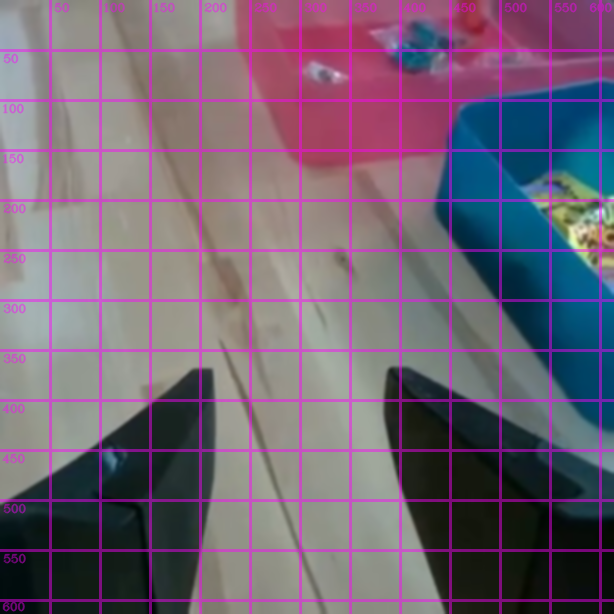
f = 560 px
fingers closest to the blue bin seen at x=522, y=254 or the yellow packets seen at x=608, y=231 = The blue bin.
